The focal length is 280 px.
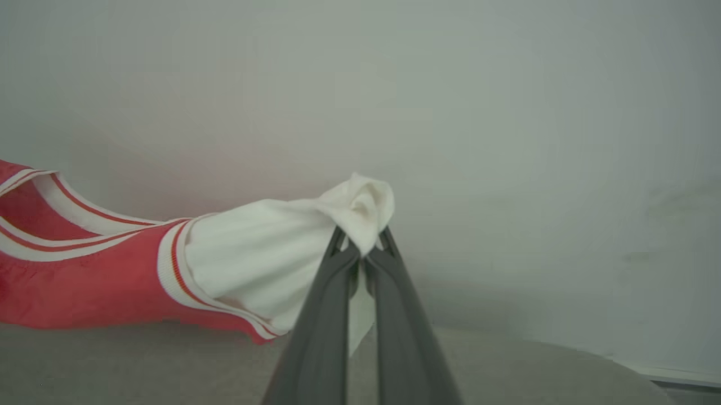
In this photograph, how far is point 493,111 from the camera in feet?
0.808

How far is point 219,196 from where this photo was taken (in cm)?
33.3

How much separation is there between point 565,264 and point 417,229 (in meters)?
0.211

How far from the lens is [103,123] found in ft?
0.939

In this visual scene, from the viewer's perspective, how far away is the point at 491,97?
0.239 m

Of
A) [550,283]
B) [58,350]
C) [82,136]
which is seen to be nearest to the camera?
[58,350]

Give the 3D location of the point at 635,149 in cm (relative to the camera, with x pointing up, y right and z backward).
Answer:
(4.9, 27.0, -25.5)

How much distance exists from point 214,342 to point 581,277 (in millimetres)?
456

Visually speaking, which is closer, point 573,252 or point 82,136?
point 82,136

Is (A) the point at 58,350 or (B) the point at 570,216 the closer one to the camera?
(A) the point at 58,350

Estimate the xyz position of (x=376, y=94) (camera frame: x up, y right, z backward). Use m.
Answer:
(0.095, 0.016, -0.247)

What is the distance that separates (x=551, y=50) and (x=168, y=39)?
0.322 meters

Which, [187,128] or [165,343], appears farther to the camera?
[187,128]

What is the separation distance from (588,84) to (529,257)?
219 millimetres

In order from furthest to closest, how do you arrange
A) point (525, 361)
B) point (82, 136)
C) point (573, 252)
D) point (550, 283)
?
point (550, 283)
point (573, 252)
point (82, 136)
point (525, 361)

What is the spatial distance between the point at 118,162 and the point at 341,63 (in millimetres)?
291

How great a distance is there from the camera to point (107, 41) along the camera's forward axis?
0.771ft

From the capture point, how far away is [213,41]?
0.231 metres

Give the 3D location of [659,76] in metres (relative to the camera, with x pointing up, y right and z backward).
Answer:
(0.104, 0.254, -0.215)

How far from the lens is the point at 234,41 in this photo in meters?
0.229

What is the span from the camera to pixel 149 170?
0.319 m

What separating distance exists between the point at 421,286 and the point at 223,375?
0.279 meters

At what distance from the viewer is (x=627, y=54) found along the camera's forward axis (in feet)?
0.683
